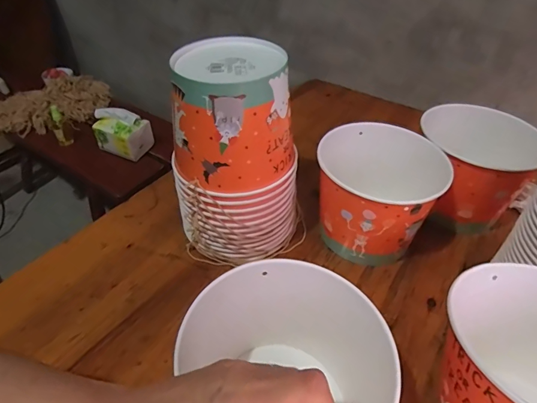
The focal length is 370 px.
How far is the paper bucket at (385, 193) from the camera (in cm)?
51.9
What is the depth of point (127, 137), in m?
0.994
